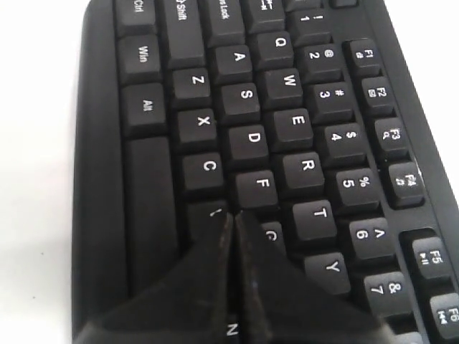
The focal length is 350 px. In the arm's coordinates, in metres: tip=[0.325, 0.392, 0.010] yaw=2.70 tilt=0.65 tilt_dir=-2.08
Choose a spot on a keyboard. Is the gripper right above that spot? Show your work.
Keyboard: at (275, 109)
Where the gripper would land: (232, 257)
Offset right in the image ≈ 0.017 m
Offset up in the image ≈ 0.059 m
Image right, in the arm's axes = (cos(yaw), sin(yaw)) = (cos(2.70), sin(2.70)) = (-0.904, 0.427)
Image up, in the arm's axes = (-sin(yaw), cos(yaw)) = (-0.427, -0.904)
Move = offset right × image right + offset up × image up = 0.017 × (-0.904, 0.427) + 0.059 × (-0.427, -0.904) = (-0.041, -0.046) m
New position = tip + move = (0.325, 0.392) + (-0.041, -0.046) = (0.284, 0.346) m
Length of the move = √((-0.041)² + (-0.046)²) = 0.062 m
Lined up (within 0.02 m)? 0.062 ≥ 0.02, so no
